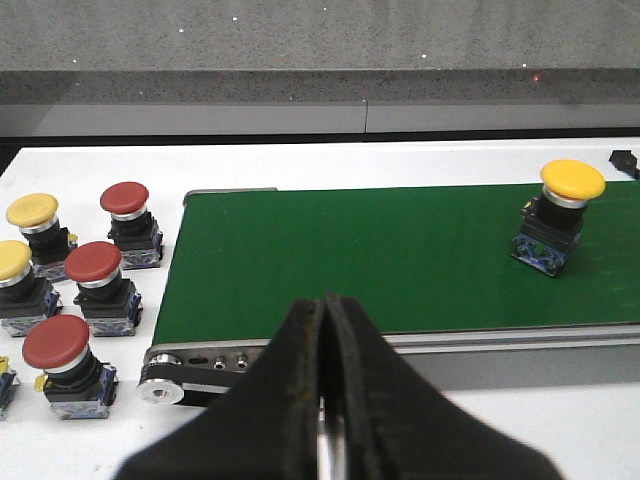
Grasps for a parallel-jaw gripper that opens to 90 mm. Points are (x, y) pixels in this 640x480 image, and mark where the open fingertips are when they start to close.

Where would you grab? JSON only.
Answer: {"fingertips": [[515, 203], [603, 216]]}

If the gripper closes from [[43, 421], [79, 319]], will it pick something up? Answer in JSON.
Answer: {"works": true}

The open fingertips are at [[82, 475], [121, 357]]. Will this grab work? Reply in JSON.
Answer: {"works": false, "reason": "slips"}

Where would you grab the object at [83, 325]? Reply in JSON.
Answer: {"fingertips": [[20, 391], [113, 335]]}

